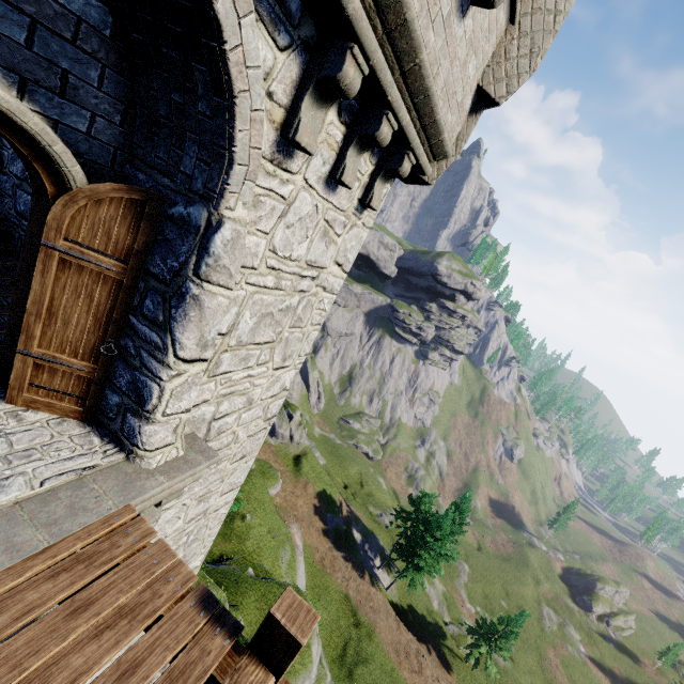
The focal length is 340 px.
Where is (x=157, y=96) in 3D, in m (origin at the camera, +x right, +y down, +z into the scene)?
(-1.55, -2.07, 2.88)

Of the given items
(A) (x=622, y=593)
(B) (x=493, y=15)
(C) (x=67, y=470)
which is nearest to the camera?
(C) (x=67, y=470)

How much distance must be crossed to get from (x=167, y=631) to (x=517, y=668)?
6596 centimetres

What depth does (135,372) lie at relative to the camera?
3488 millimetres

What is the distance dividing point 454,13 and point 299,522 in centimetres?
4266

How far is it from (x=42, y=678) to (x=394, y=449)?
79.2m

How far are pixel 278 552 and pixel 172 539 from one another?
23177mm

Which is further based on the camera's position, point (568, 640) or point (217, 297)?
point (568, 640)

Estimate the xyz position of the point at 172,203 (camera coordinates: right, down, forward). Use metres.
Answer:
(-1.54, -1.25, 3.10)

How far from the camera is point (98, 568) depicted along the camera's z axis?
8.85 feet

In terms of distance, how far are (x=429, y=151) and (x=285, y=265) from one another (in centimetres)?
279

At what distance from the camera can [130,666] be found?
7.53 feet

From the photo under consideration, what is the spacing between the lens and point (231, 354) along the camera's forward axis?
4297mm

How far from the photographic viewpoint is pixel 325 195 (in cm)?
412

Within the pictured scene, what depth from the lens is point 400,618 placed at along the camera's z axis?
3916cm

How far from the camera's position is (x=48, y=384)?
3.58m

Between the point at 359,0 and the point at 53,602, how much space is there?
4.88 meters

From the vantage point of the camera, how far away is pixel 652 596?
7950 cm

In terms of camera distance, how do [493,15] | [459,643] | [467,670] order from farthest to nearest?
[459,643], [467,670], [493,15]

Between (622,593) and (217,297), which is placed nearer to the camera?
(217,297)

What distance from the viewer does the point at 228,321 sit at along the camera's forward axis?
3.89 m

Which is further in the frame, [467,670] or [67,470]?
[467,670]

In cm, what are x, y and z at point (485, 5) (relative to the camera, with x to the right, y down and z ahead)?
(147, -343, 349)
